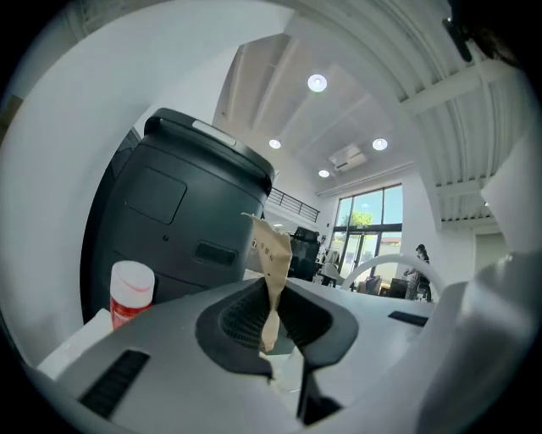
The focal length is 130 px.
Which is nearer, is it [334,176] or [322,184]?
[334,176]

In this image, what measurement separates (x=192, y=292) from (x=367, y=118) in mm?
5869

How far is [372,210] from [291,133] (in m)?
4.990

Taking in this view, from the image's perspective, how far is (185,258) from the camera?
0.298 meters

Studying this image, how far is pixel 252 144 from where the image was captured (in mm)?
5689

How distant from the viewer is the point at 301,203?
683.0cm

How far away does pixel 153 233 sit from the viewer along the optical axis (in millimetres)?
261

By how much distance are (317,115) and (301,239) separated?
5.065m

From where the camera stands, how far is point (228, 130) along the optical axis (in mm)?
5248

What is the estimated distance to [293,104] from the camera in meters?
4.025

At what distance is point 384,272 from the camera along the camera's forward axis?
3456mm

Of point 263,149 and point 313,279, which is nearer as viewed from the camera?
point 313,279

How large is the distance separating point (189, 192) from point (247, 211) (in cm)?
18.4

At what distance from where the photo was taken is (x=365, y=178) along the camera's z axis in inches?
184.51

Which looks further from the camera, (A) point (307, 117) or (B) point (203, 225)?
(A) point (307, 117)

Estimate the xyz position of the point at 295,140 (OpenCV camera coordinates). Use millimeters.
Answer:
(1114, -3674, 5525)

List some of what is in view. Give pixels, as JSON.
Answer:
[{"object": "beige paper wrapper", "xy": [271, 275]}]

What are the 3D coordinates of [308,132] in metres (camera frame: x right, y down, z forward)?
(1.617, -3.712, 4.911)
